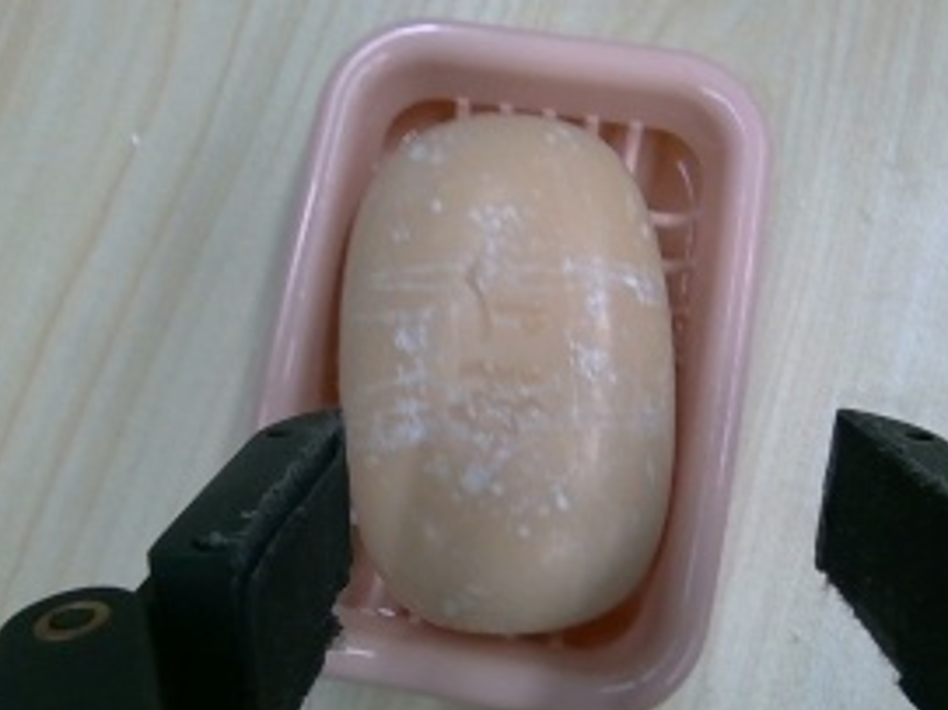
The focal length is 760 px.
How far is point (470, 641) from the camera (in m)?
0.134
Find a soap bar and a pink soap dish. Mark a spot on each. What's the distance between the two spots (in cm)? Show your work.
Soap bar: at (508, 361), depth ≈ 12.3 cm
Pink soap dish: at (662, 106), depth ≈ 14.6 cm
Gap across the image ≈ 5.8 cm
Depth gap = 14.6 - 12.3 = 2.3 cm
Distance = √(gap across the image² + depth gap²) = √(5.8² + 2.3²) = 6.2 cm
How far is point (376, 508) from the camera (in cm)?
12.5
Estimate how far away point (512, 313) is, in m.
0.124
